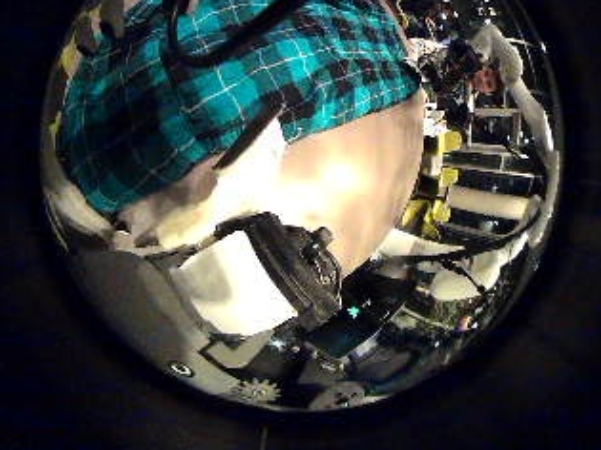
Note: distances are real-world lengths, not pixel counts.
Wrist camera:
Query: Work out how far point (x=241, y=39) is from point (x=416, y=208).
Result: 3124 millimeters
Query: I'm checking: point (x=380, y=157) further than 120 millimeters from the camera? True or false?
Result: true
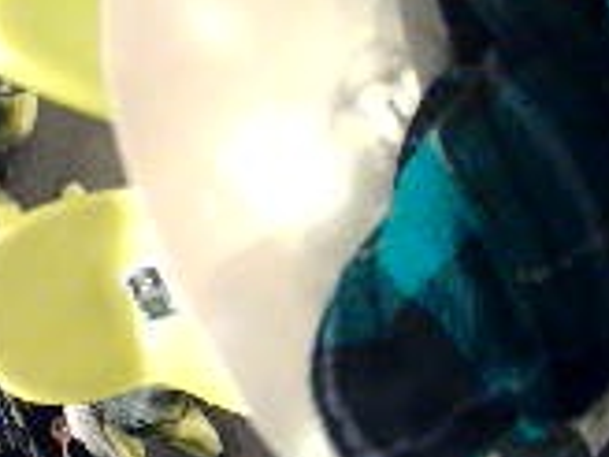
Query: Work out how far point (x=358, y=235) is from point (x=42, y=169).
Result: 2528 millimeters
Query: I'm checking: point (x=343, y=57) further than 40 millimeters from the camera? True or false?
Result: true
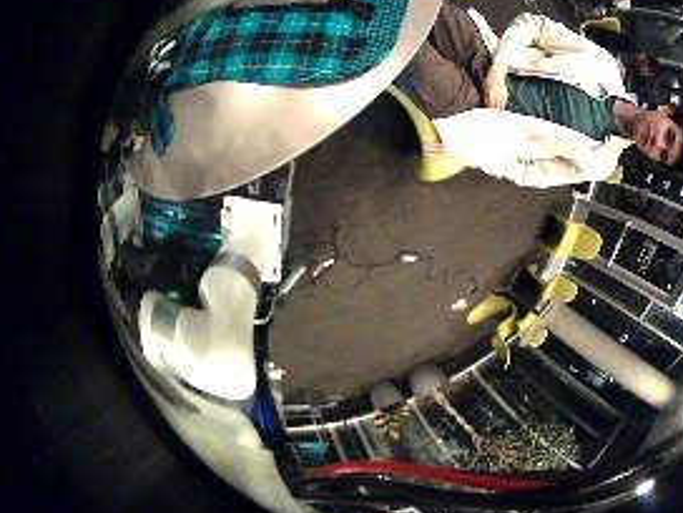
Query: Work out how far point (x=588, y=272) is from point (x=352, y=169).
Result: 4194 millimeters
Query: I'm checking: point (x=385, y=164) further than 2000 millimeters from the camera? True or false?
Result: false
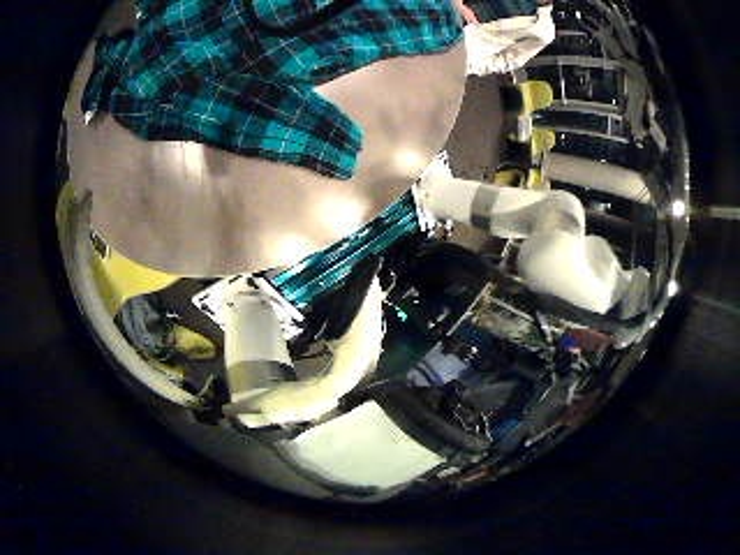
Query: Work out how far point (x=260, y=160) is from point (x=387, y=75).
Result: 203 millimeters
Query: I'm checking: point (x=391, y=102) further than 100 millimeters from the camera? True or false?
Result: true
